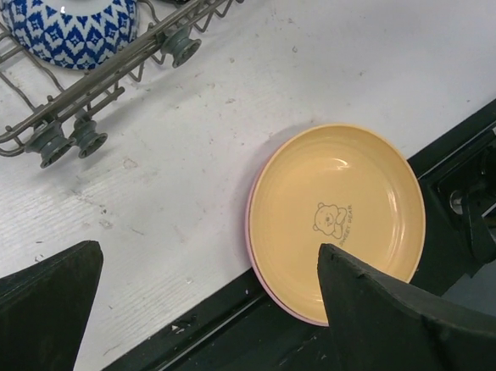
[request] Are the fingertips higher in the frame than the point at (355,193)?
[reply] no
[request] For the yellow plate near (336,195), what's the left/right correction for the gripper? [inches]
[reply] 4.9 right
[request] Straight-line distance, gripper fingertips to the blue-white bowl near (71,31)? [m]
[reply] 0.236
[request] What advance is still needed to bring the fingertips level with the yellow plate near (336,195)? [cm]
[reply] 17.8
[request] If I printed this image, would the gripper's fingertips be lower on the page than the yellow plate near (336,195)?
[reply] yes
